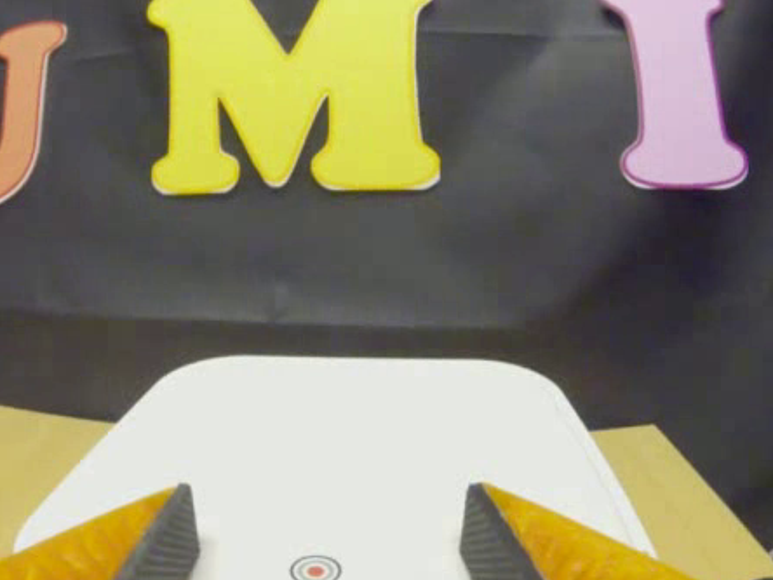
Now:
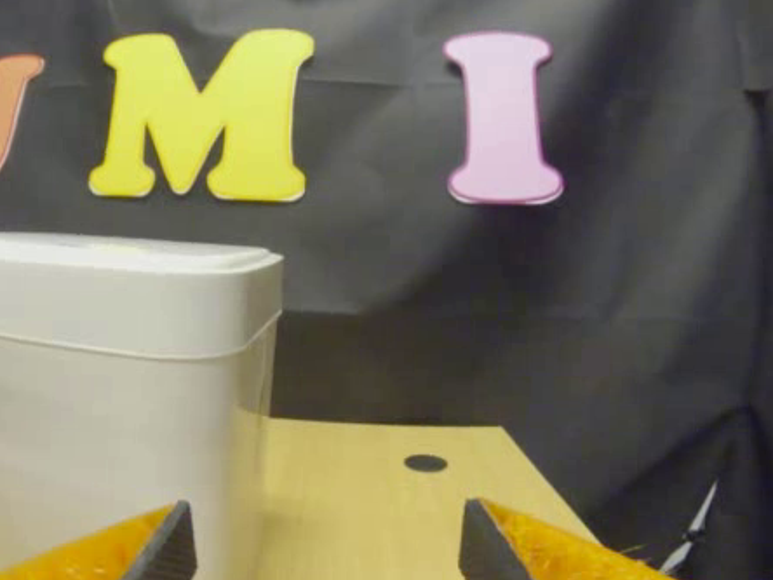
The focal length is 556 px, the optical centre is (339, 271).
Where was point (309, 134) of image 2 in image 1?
[438, 102]
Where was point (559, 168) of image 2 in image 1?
[742, 145]
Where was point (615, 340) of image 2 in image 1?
out of view
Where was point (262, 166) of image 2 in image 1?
[382, 144]
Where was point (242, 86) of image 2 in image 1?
[344, 40]
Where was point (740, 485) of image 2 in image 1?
out of view
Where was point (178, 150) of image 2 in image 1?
[267, 129]
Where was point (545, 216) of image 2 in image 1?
[718, 207]
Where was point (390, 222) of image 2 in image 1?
[551, 213]
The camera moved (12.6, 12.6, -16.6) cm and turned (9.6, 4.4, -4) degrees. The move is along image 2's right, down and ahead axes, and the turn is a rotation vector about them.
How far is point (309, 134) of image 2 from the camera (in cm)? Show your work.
In image 1: (438, 102)
Lens distortion: too large to triangulate
Estimated depth ≈ 80.9 cm
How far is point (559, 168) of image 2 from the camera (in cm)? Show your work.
In image 1: (742, 145)
Lens distortion: too large to triangulate
Estimated depth ≈ 75.4 cm
